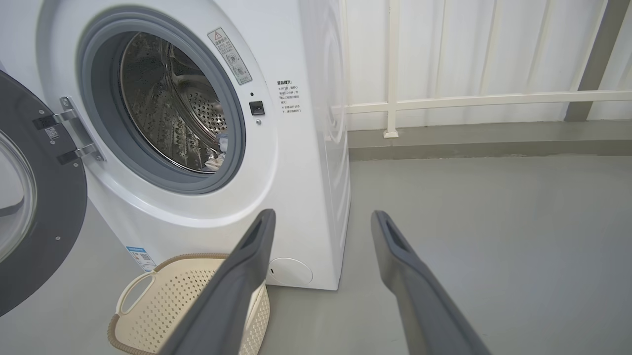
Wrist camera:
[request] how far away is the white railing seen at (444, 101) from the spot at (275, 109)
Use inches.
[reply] Going straight from the spot at (275, 109) to the white railing seen at (444, 101) covers 38.6 inches.
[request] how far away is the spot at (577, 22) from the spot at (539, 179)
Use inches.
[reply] Going straight from the spot at (539, 179) to the spot at (577, 22) covers 24.8 inches.
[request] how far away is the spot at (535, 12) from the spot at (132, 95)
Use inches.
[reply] Going straight from the spot at (132, 95) to the spot at (535, 12) covers 54.3 inches.
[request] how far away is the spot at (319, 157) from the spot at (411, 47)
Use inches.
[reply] Going straight from the spot at (411, 47) to the spot at (319, 157) covers 36.0 inches.
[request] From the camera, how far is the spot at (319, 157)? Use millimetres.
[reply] The depth of the spot at (319, 157) is 390 millimetres.
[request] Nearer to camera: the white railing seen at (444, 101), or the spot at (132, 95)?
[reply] Between the white railing seen at (444, 101) and the spot at (132, 95), the lens is nearest to the spot at (132, 95).
